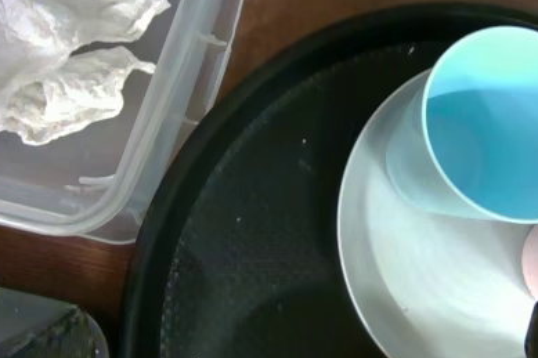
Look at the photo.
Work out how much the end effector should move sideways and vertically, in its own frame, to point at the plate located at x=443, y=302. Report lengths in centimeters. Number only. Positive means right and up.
[7.1, -10.0]
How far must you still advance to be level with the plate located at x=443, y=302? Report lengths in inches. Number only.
4.6
